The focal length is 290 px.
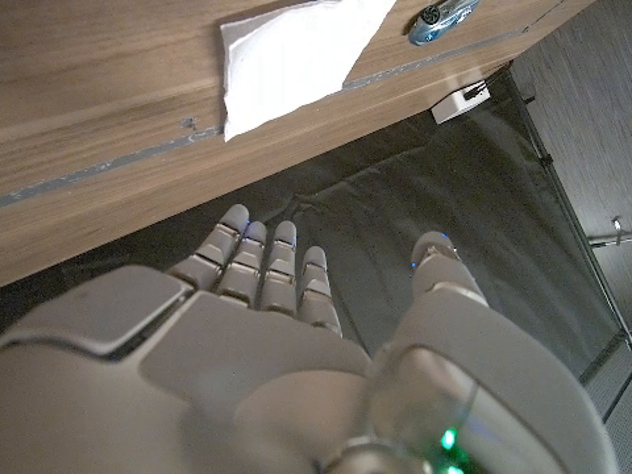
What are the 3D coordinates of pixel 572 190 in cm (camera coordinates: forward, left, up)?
(164.4, -137.4, 23.0)

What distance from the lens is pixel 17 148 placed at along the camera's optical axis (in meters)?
0.17

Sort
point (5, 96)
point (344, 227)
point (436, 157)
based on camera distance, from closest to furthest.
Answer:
point (5, 96), point (344, 227), point (436, 157)

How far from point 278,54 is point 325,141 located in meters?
0.33

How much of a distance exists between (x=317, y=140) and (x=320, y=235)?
17.3cm

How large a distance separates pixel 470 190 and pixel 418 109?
23.8 cm

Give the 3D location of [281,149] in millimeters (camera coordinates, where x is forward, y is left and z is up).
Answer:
(446, 54, 122)

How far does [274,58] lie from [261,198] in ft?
1.16

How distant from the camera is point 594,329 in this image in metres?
0.86

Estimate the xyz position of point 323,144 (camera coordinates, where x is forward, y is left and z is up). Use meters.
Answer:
(0.551, -0.012, 0.159)

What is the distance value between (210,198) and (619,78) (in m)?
1.80

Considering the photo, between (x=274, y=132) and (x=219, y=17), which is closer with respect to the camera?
(x=219, y=17)

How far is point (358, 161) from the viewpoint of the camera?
0.66 m

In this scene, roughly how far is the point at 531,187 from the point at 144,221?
0.98 m

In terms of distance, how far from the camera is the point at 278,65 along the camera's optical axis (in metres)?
0.23

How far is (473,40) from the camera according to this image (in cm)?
43.7

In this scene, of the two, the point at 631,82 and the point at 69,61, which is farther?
the point at 631,82

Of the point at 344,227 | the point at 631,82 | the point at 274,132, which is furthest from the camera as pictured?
the point at 631,82

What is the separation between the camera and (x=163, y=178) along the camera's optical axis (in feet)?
1.06

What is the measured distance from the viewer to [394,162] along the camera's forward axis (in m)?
0.70

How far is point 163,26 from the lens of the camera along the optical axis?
0.15 m

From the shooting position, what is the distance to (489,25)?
0.41 metres

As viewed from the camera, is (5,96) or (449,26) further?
(449,26)
